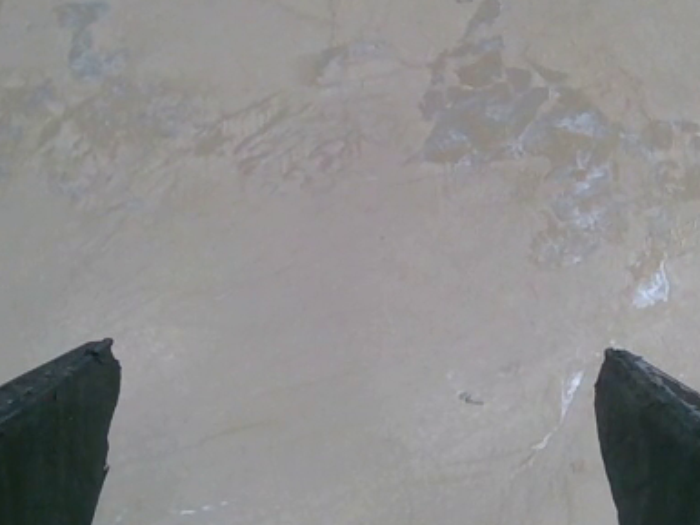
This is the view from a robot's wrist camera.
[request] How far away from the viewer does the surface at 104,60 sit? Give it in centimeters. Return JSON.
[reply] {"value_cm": 46.5}
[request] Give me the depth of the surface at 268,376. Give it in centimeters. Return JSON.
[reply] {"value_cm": 39.9}
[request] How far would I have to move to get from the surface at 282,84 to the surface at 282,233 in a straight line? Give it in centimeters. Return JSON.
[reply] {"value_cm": 9.2}
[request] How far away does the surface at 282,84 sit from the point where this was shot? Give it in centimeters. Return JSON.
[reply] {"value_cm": 45.1}
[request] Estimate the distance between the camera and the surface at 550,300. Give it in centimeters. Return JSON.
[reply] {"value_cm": 40.0}
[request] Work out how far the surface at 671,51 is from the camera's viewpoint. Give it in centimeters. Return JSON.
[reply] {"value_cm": 44.0}
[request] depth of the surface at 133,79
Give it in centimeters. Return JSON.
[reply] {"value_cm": 45.9}
